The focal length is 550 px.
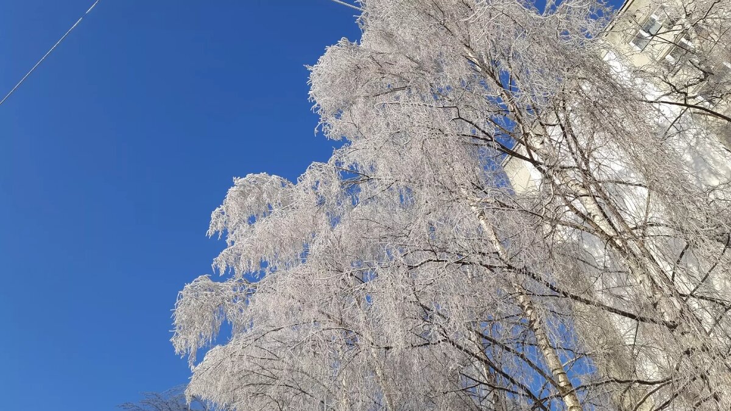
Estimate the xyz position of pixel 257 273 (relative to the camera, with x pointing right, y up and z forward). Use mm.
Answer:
(-1438, -899, 7359)

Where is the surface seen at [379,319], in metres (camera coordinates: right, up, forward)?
(0.11, -0.88, 4.29)

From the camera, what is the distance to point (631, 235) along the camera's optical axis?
3629 mm

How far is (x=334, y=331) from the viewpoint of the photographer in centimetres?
477

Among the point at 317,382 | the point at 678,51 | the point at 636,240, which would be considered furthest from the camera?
the point at 678,51

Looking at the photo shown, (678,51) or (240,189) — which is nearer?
(678,51)

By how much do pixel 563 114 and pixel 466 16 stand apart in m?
1.42

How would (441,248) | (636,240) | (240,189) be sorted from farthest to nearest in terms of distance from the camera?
(240,189), (441,248), (636,240)

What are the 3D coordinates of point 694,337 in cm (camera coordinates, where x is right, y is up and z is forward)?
(193, -78, 325)

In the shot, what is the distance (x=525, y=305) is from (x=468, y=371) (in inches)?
45.0

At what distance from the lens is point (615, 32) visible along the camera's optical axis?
6.12m

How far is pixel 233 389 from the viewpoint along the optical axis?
627 cm

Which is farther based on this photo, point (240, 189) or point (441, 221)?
point (240, 189)

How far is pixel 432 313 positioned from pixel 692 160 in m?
4.29

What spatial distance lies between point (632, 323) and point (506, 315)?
0.91 m

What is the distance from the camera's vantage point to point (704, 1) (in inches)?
224

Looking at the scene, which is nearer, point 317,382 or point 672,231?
point 672,231

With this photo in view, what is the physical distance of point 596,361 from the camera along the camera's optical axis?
416 cm

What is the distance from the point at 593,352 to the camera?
410 cm

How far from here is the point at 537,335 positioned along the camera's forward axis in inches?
175

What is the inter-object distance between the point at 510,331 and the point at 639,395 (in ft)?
3.38

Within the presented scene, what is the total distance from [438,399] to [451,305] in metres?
1.14

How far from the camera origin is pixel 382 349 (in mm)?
4559
